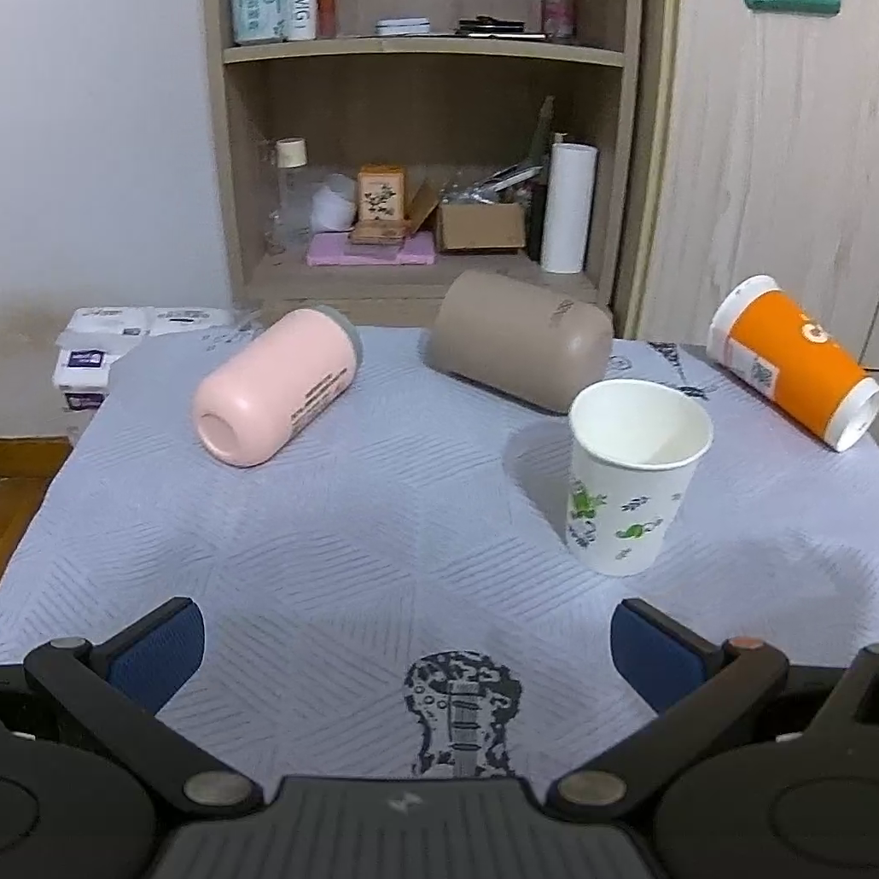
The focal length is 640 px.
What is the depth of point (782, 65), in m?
0.514
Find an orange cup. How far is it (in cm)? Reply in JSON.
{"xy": [794, 364], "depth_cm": 39.2}
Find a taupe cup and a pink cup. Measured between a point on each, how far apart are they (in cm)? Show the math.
Taupe cup: at (521, 339), depth ≈ 38.6 cm
Pink cup: at (278, 394), depth ≈ 35.3 cm
Gap across the image ≈ 14.8 cm
Depth gap = 38.6 − 35.3 = 3.3 cm
Total distance = √(gap across the image² + depth gap²) = √(14.8² + 3.3²) = 15.2 cm
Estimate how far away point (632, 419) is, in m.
0.304
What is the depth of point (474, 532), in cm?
33.2
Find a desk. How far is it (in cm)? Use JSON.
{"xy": [359, 544], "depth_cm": 32.5}
